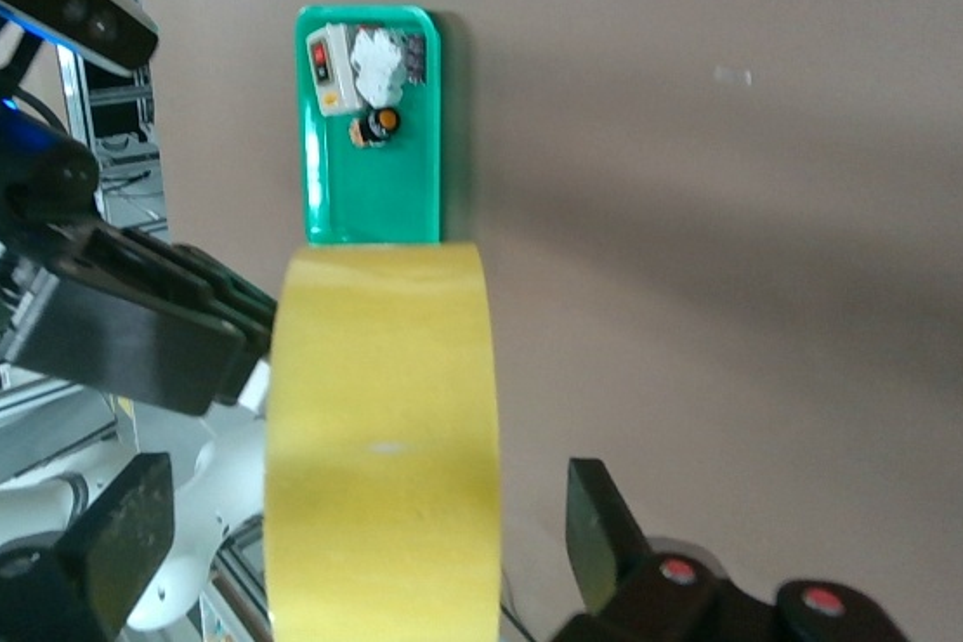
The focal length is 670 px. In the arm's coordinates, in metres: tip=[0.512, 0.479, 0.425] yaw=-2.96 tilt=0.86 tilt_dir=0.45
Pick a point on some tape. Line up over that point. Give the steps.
Tape: pixel (382, 436)
Spot straight below the gripper: (376, 472)
Error right in the picture ≈ 0.014 m
Error up in the picture ≈ 0.022 m
Picture right, in the arm's axes = (cos(yaw), sin(yaw)) = (cos(-2.96), sin(-2.96)) = (-0.984, -0.181)
Picture up, in the arm's axes = (-sin(yaw), cos(yaw)) = (0.181, -0.984)
Move = error right × picture right + error up × picture up = 0.014 × (-0.984, -0.181) + 0.022 × (0.181, -0.984) = (-0.010, -0.024) m
New position = tip + move = (0.512, 0.479) + (-0.010, -0.024) = (0.502, 0.455) m
Length of the move = √((-0.010)² + (-0.024)²) = 0.026 m
Lined up before moving (within 0.02 m)? 0.026 ≥ 0.02, so no
